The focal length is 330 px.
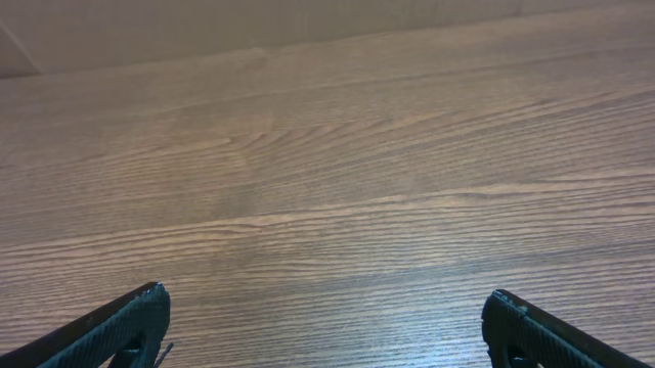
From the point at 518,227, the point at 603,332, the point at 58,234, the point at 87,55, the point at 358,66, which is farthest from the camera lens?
the point at 87,55

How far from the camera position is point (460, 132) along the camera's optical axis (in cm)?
35.0

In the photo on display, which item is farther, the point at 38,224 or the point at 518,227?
the point at 38,224

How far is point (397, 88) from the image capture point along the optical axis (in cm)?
42.3

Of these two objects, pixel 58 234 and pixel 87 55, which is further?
pixel 87 55

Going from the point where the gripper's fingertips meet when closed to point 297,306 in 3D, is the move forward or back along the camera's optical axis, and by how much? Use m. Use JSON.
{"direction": "forward", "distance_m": 0.136}

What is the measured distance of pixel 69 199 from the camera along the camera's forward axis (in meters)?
0.330

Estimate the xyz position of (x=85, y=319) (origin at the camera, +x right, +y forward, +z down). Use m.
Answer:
(-0.051, 0.069, 0.028)

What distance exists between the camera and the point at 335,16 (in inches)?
20.99

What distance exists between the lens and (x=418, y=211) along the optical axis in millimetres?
280

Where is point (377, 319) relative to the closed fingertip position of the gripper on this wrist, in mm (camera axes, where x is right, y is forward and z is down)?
(33, 124, 56)

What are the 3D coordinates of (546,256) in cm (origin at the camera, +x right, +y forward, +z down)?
(15.9, 24.1, 5.2)

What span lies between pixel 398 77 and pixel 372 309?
0.321 meters

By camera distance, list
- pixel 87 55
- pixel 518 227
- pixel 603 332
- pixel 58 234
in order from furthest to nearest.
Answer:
1. pixel 87 55
2. pixel 58 234
3. pixel 518 227
4. pixel 603 332

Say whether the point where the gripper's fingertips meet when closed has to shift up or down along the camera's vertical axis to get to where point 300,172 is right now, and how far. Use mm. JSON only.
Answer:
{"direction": "up", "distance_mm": 46}

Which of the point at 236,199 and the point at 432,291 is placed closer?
the point at 432,291

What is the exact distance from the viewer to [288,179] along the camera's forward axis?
32.2 cm

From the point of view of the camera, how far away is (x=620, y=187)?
279 mm

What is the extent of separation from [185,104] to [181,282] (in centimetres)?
27.4

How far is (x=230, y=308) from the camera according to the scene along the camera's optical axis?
0.234 meters

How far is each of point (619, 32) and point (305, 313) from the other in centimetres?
59.4

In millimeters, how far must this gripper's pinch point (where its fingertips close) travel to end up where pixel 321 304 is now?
144

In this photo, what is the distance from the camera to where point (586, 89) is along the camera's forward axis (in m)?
0.386

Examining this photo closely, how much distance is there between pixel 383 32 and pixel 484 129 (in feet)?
0.962

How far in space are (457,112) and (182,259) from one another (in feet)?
1.042

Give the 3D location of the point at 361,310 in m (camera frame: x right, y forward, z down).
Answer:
(0.022, 0.225, 0.085)

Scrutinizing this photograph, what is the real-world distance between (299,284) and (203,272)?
0.077m
